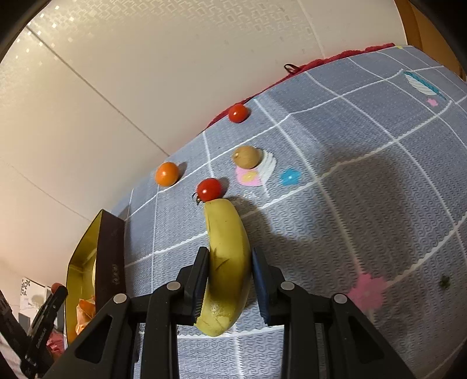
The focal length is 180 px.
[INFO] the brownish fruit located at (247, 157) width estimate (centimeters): 3.0
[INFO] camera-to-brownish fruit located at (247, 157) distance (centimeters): 18.3
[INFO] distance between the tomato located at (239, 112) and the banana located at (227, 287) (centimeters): 23.9
